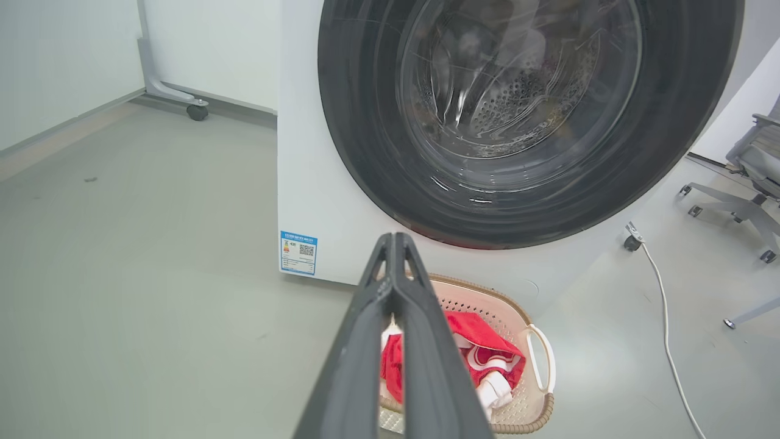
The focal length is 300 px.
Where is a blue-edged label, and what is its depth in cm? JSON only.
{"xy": [299, 246], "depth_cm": 57.0}
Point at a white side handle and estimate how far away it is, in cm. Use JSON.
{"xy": [548, 388], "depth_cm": 43.4}
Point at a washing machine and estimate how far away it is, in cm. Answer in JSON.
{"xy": [491, 119], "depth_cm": 44.6}
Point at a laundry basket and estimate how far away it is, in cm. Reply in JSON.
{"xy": [521, 416], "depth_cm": 44.6}
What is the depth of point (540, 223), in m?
0.471
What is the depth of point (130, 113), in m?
1.026
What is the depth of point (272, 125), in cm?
118.6
